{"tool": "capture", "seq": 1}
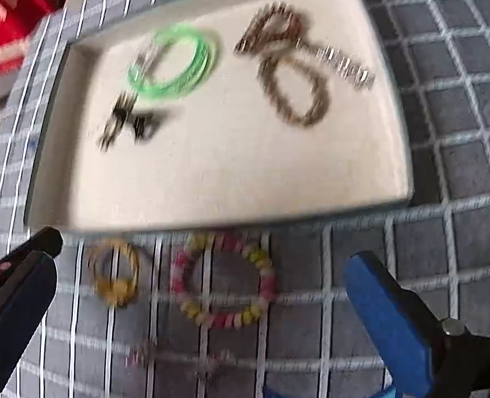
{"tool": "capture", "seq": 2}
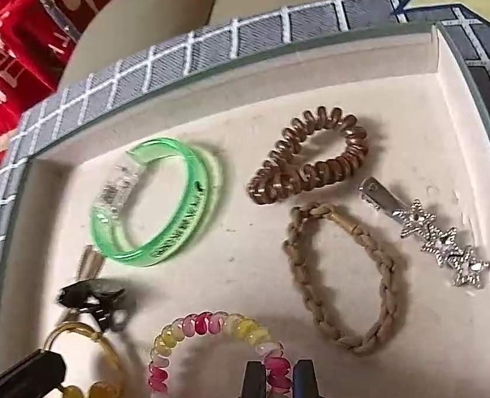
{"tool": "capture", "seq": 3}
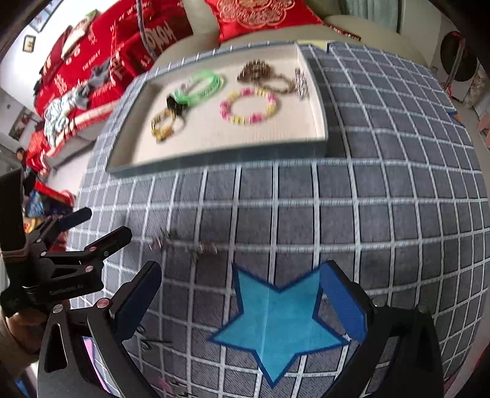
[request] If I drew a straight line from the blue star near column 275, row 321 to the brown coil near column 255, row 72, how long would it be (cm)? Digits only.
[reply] 30.9
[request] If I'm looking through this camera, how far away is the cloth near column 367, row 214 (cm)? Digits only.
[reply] 14.8
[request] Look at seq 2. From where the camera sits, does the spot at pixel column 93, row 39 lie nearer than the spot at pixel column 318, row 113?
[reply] no
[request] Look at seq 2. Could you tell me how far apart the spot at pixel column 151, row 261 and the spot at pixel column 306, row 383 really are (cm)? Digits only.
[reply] 11.4
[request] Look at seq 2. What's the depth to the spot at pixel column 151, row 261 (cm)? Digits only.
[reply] 18.1
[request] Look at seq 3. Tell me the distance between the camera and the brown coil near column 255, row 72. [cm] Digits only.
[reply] 22.0
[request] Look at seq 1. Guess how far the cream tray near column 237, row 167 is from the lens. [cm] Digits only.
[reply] 23.8
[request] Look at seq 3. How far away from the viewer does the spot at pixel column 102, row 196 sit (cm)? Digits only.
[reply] 26.2
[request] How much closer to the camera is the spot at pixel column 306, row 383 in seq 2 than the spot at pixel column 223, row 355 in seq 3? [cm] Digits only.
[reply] 5.7
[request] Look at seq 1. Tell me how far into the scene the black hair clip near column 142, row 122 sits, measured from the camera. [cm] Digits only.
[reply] 26.4
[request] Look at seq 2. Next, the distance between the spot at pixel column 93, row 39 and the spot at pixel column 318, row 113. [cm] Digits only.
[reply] 50.3
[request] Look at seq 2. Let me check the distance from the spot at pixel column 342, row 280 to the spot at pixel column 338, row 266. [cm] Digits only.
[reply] 0.6
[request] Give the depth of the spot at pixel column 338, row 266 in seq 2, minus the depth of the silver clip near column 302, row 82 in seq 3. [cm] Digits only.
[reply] -6.0
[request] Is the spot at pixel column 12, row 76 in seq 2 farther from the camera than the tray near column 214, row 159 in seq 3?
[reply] yes
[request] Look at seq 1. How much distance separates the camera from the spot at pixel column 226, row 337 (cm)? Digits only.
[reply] 21.1
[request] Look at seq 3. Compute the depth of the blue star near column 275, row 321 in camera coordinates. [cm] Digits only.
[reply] 14.6
